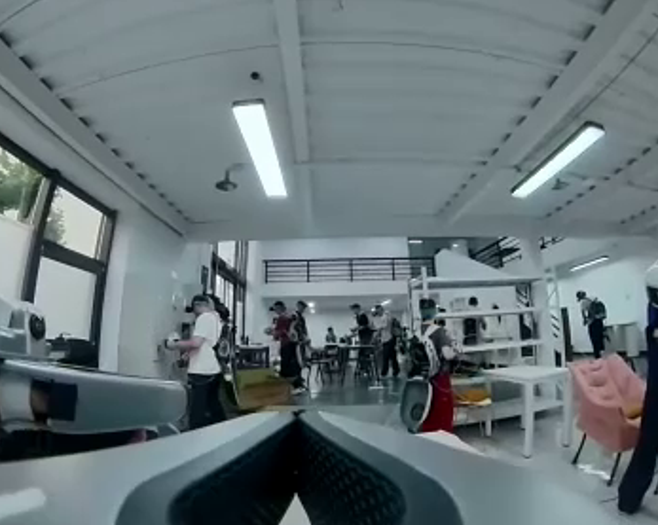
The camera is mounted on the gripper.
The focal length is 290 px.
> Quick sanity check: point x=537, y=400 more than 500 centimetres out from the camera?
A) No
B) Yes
A
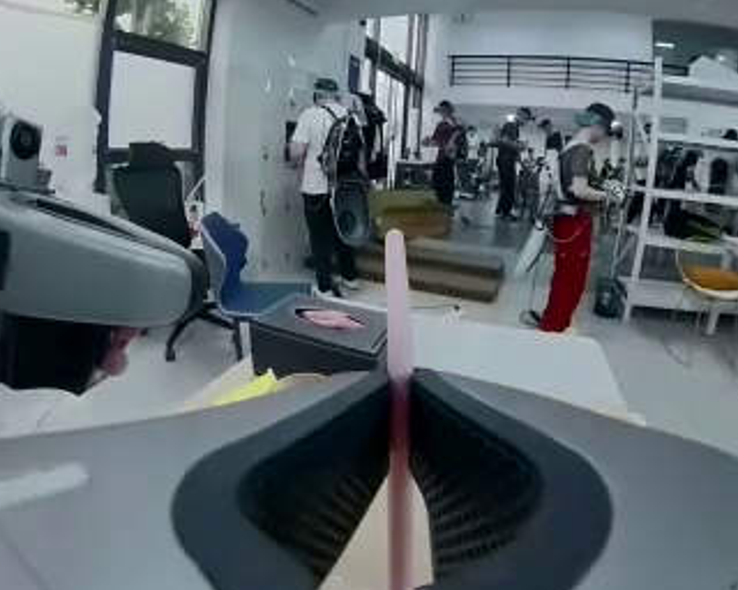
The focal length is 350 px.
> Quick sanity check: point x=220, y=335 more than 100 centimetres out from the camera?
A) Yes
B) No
A
